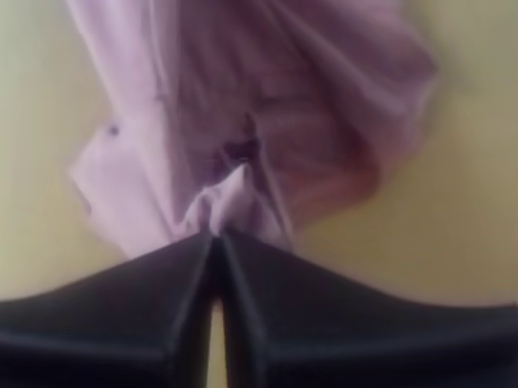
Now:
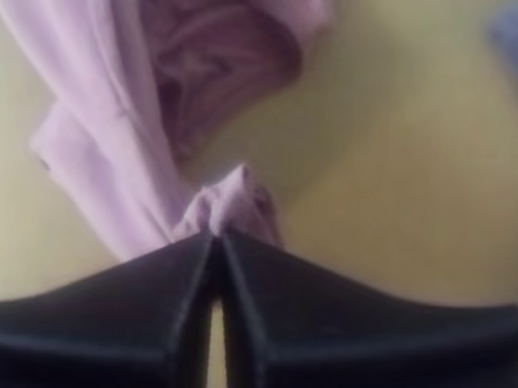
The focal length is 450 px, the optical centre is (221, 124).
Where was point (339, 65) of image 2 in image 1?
[411, 185]
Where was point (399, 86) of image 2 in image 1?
[463, 213]
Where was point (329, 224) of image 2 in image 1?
hidden
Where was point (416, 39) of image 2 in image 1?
[489, 164]
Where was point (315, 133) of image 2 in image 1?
[374, 253]
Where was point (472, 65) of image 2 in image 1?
out of view
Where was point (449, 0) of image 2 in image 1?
out of view
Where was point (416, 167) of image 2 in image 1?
[460, 296]
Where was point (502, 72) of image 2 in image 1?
out of view
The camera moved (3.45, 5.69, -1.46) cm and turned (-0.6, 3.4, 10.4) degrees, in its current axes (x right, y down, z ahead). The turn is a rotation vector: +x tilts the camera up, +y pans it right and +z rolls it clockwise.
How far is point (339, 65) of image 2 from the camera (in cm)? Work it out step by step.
Match in image 1: (411, 185)
Lens distortion: too large to triangulate
Depth by eye ≈ 30.8 cm
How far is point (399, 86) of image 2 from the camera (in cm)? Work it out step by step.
Match in image 1: (463, 213)
Lens distortion: too large to triangulate
Depth by eye ≈ 30.8 cm
